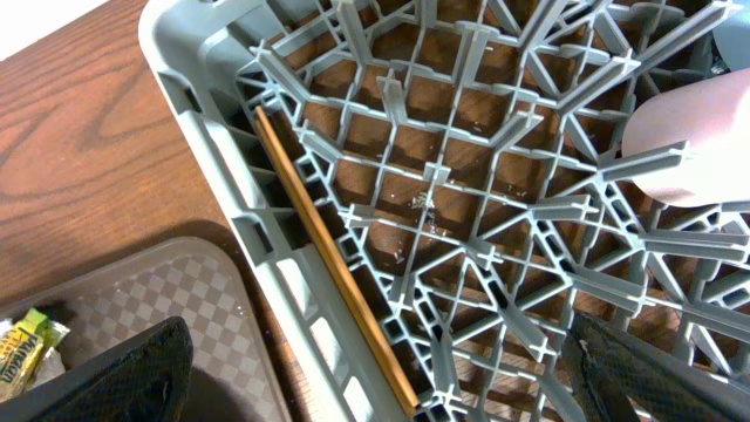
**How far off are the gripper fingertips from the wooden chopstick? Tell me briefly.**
I estimate 0.188m.

